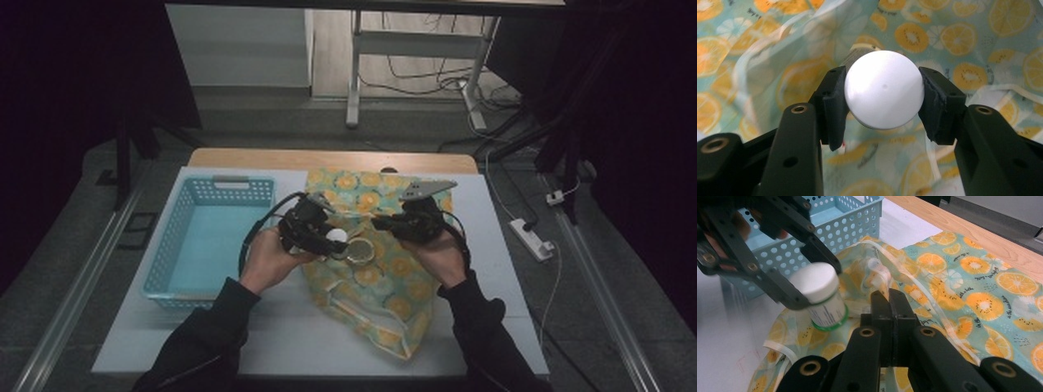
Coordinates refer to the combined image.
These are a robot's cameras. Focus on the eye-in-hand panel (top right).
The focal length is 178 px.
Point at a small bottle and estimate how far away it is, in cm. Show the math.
Location: (883, 89)
Endpoints: (845, 90), (923, 90)
Size in pixels = 923 − 845 = 78 px
Real size ≈ 3.7 cm
Distance = focal length × real size / size in pixels = 178 × 3.7 / 78 = 8.4 cm
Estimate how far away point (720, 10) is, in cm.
21.7
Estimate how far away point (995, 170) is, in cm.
4.6
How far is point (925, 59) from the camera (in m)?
0.237
